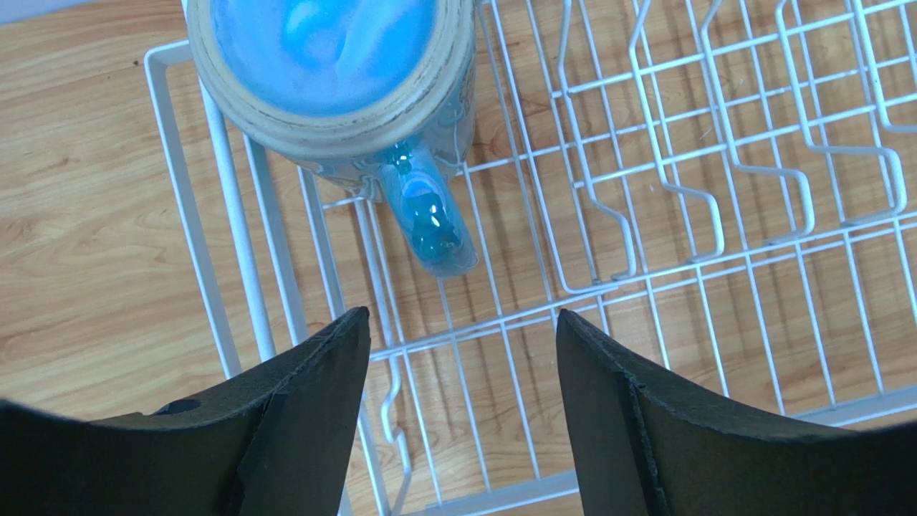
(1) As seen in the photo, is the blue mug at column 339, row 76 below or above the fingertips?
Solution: Above
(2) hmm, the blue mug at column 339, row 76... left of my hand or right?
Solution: Left
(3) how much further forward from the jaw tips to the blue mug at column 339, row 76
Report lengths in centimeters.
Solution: 4.2 cm
